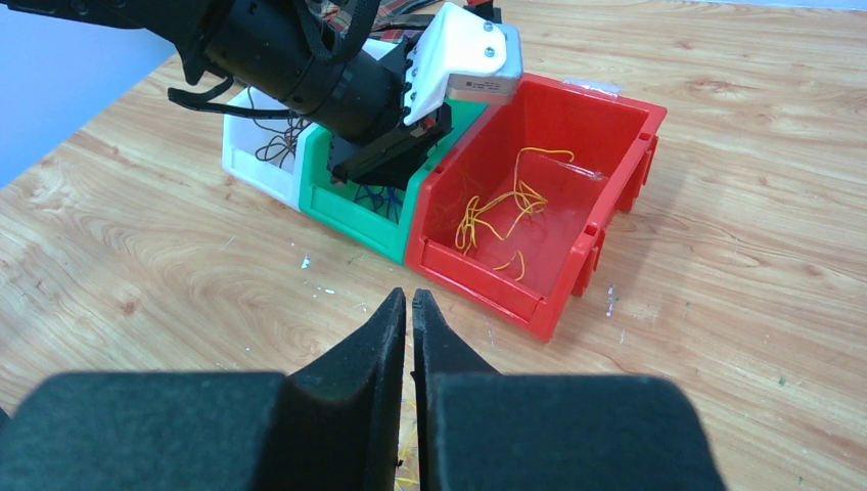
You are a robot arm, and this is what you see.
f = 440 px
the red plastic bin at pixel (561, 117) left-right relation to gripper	right
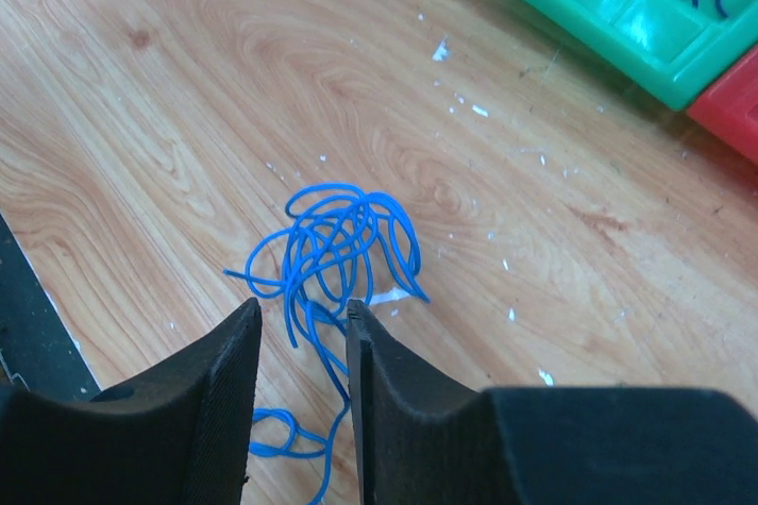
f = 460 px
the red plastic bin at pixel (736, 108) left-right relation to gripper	right
